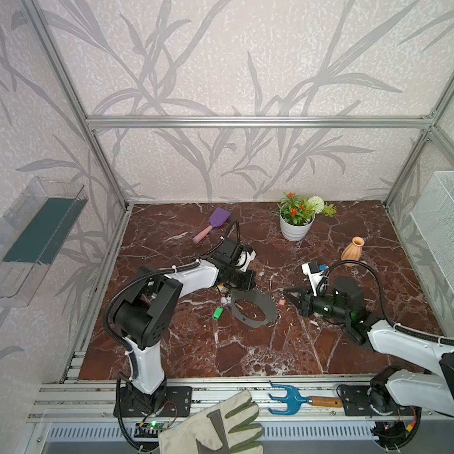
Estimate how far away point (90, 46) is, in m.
0.799
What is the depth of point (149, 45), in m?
0.801
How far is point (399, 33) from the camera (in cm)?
78.6
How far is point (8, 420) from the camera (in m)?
0.669
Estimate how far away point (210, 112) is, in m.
0.955
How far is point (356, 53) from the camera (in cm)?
82.3
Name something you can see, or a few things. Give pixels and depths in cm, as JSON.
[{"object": "white pot with flowers", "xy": [297, 216], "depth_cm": 99.4}, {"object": "purple pink toy spatula", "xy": [219, 216], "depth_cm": 116.3}, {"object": "green circuit board", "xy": [142, 429], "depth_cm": 73.0}, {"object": "white green work glove", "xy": [233, 425], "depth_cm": 71.0}]
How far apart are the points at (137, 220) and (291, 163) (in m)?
0.680
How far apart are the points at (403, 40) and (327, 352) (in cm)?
93.7
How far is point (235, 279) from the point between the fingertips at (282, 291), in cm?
14.6
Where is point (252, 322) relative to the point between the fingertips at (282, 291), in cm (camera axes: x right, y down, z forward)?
-8.8, 11.6, 6.6
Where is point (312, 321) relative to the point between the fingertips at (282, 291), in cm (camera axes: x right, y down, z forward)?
10.4, 11.0, 6.7
